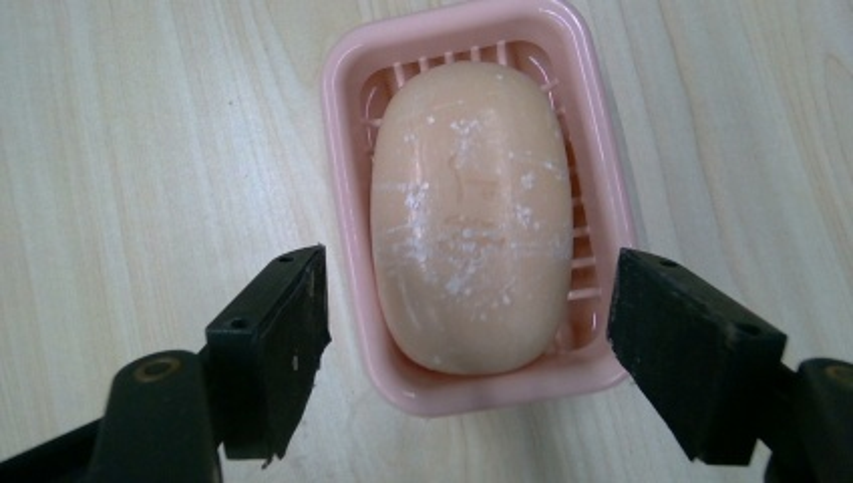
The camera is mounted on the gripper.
<question>wondering how long the soap is</question>
<answer>90 mm</answer>
<question>Width across the soap, please.</question>
<answer>56 mm</answer>
<question>The dish is how far from the camera?</question>
<answer>132 mm</answer>
<question>How far is the soap from where the picture was taken?</question>
<answer>117 mm</answer>
